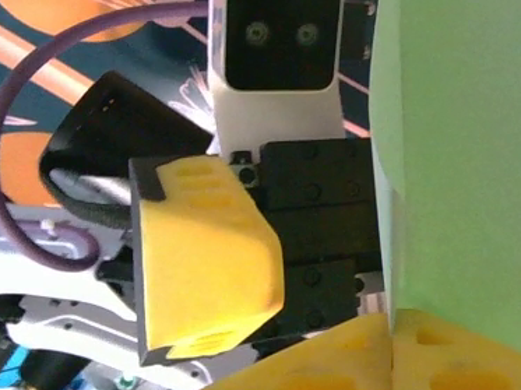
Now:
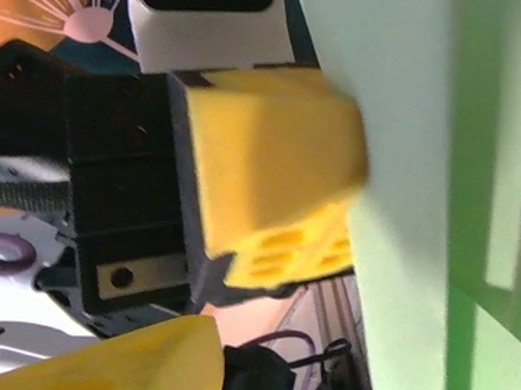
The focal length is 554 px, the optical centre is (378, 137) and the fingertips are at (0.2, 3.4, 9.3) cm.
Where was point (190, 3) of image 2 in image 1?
[262, 83]
